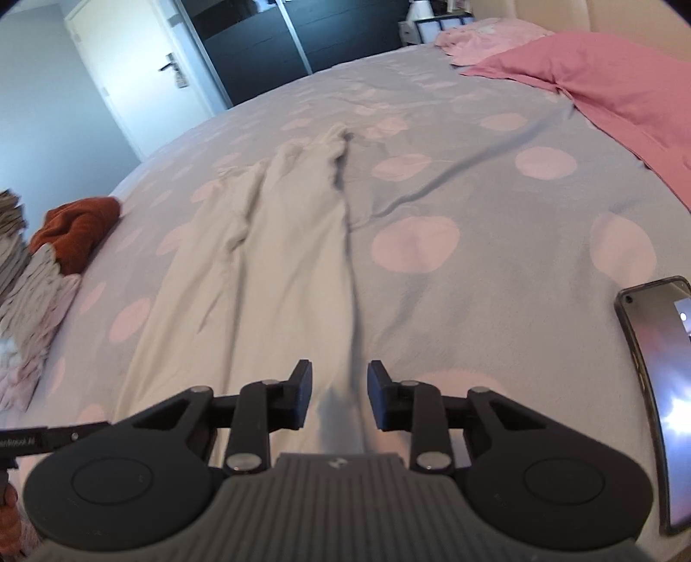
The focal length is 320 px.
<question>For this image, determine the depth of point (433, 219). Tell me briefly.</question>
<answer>Estimated at 27.0 cm.</answer>
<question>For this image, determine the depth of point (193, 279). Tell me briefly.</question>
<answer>Estimated at 31.0 cm.</answer>
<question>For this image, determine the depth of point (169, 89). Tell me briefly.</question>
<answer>Estimated at 201.8 cm.</answer>
